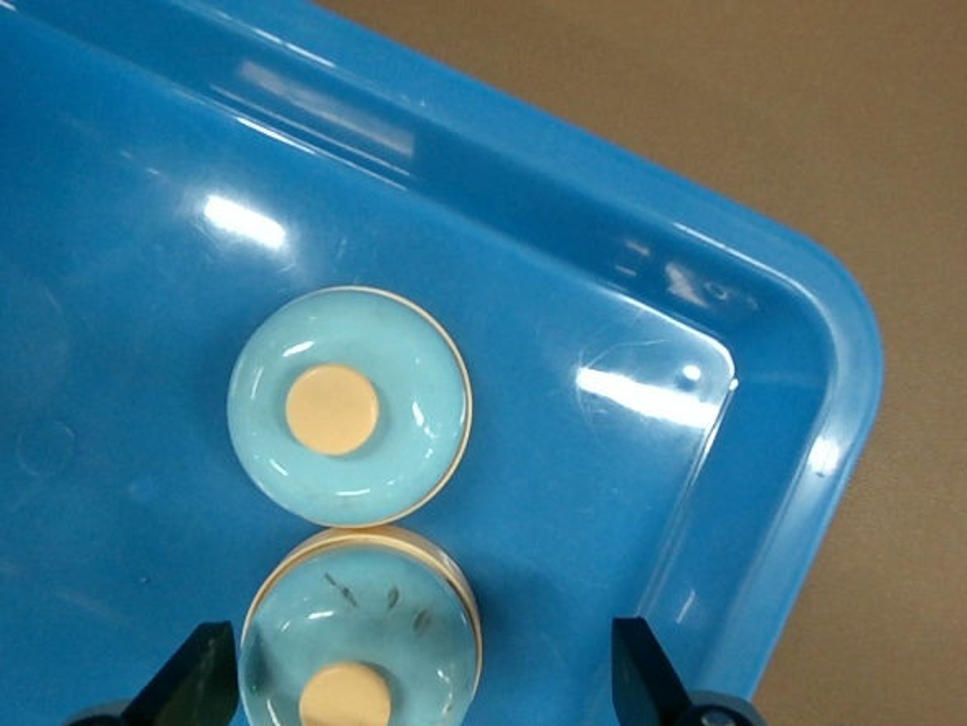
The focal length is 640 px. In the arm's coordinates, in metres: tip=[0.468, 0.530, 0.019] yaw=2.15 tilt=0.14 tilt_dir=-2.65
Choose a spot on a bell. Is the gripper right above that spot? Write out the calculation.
Bell: pixel (362, 660)
Going straight down, the gripper lands at: (424, 631)
Error right in the image ≈ -0.013 m
Error up in the image ≈ 0.002 m
Image right, in the arm's axes = (cos(yaw), sin(yaw)) = (cos(2.15), sin(2.15)) = (-0.547, 0.837)
Image up, in the arm's axes = (-sin(yaw), cos(yaw)) = (-0.837, -0.547)
Move = error right * image right + error up * image up = -0.013 * (-0.547, 0.837) + 0.002 * (-0.837, -0.547) = (0.005, -0.012) m
New position = tip + move = (0.468, 0.530) + (0.005, -0.012) = (0.473, 0.518) m
Distance to move = sqrt(0.005^2 + (-0.012)^2) = 0.013 m
Lined up (within 0.02 m)? 0.013 < 0.02, so yes
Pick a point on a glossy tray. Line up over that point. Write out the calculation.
Glossy tray: pixel (759, 429)
Going straight down, the gripper lands at: (424, 631)
Error right in the image ≈ 0.090 m
Error up in the image ≈ 0.051 m
Image right, in the arm's axes = (cos(yaw), sin(yaw)) = (cos(2.15), sin(2.15)) = (-0.547, 0.837)
Image up, in the arm's axes = (-sin(yaw), cos(yaw)) = (-0.837, -0.547)
Move = error right * image right + error up * image up = 0.090 * (-0.547, 0.837) + 0.051 * (-0.837, -0.547) = (-0.092, 0.047) m
New position = tip + move = (0.468, 0.530) + (-0.092, 0.047) = (0.376, 0.577) m
Distance to move = sqrt((-0.092)^2 + 0.047^2) = 0.103 m
Lined up already (within 0.02 m)? 0.103 >= 0.02, so no
